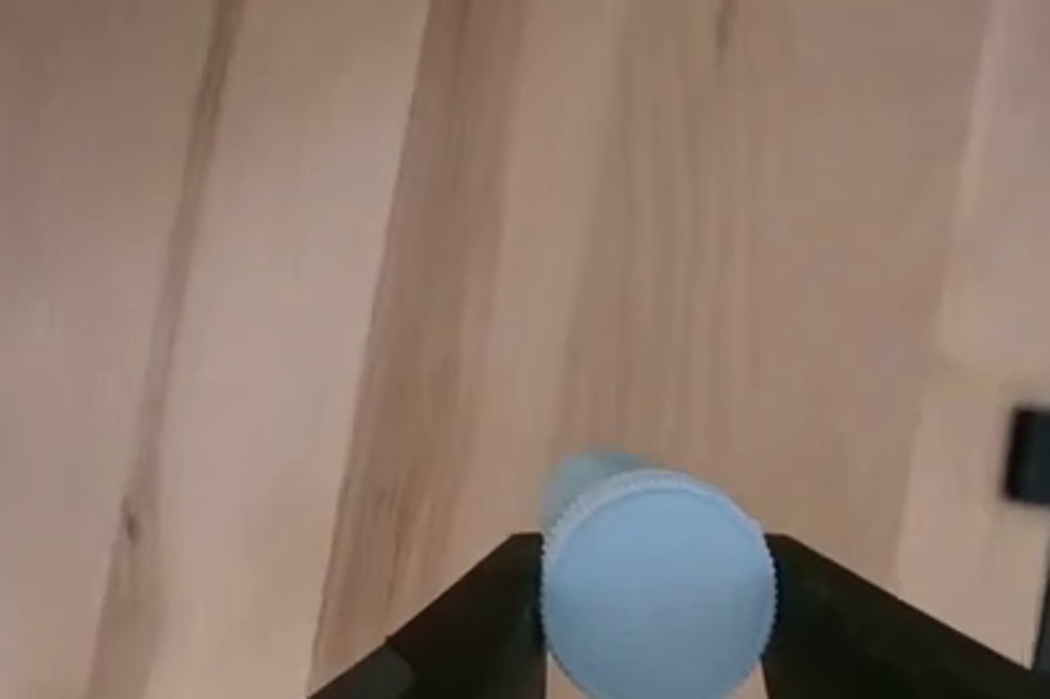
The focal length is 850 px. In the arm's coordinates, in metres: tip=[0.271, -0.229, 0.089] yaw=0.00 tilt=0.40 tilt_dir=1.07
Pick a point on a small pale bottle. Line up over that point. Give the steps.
Small pale bottle: at (658, 587)
Spot straight below the gripper: (647, 576)
Offset right in the picture ≈ -0.001 m
Offset up in the picture ≈ 0.000 m
Picture right, in the arm's axes = (cos(yaw), sin(yaw)) = (cos(0.00), sin(0.00)) = (1.000, 0.000)
Picture up, in the arm's axes = (-sin(yaw), cos(yaw)) = (0.000, 1.000)
Move = offset right × picture right + offset up × picture up = -0.001 × (1.000, 0.000) + 0.000 × (0.000, 1.000) = (-0.001, 0.000) m
Target = tip + move = (0.271, -0.229) + (-0.001, 0.000) = (0.270, -0.229) m
Distance to move = √((-0.001)² + 0.000²) = 0.001 m
Lined up to begin with (within 0.02 m)? 0.001 < 0.02, so yes
